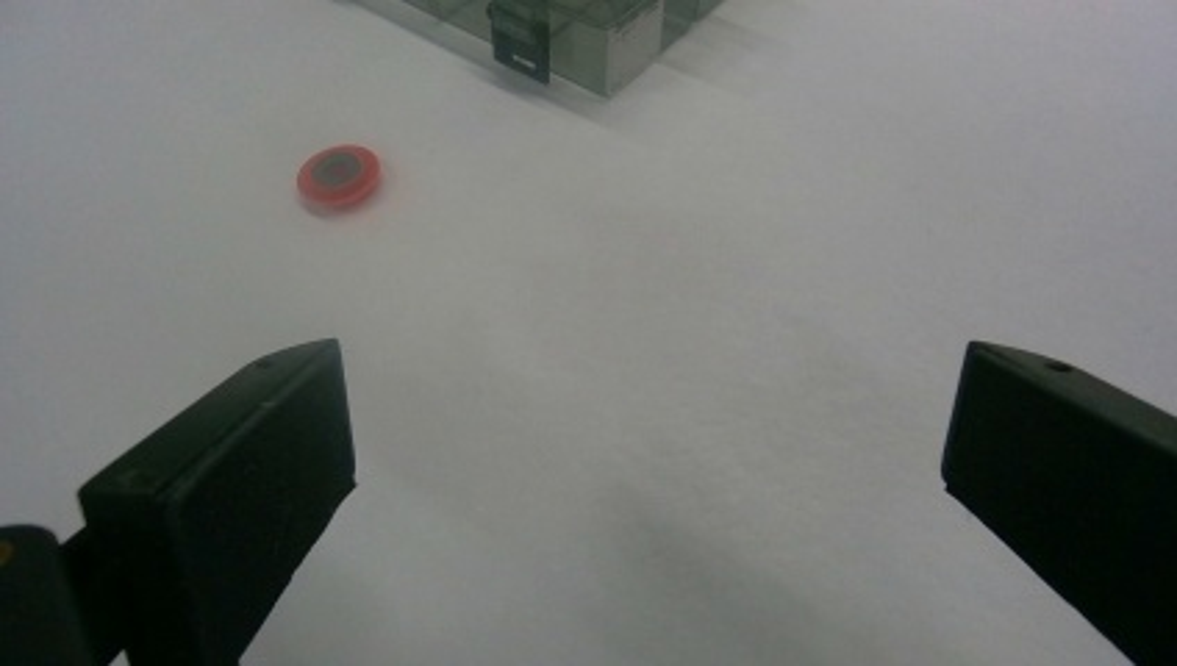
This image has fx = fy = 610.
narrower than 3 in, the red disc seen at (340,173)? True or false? True
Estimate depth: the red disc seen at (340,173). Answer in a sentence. The camera is 8.4 in from the red disc seen at (340,173).
